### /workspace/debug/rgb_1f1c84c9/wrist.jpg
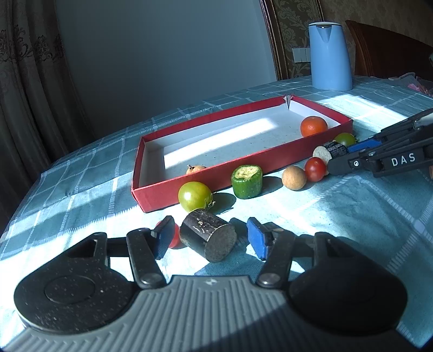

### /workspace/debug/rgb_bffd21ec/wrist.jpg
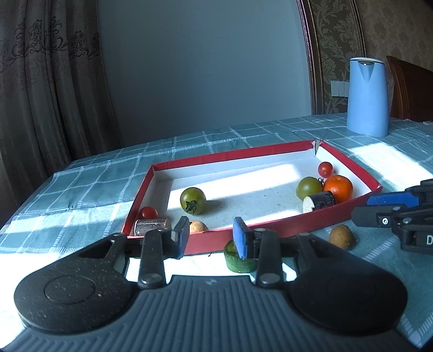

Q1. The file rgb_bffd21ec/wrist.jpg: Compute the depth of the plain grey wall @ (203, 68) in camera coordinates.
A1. 103.9 cm

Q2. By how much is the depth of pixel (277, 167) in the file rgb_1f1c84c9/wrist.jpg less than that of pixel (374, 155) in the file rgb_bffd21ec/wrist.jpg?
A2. 8.9 cm

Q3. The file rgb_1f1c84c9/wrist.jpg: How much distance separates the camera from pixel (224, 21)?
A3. 92.1 cm

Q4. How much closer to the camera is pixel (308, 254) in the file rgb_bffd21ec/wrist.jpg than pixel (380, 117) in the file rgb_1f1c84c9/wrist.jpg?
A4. 22.0 cm

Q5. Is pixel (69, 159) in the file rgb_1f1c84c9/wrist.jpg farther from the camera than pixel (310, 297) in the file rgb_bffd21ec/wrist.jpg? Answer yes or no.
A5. Yes

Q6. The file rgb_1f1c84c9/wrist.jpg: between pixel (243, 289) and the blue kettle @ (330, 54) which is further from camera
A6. The blue kettle @ (330, 54)

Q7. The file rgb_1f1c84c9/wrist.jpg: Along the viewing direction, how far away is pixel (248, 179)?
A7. 19.2 cm

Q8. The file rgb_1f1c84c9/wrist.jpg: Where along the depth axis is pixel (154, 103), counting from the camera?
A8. 114.4 cm

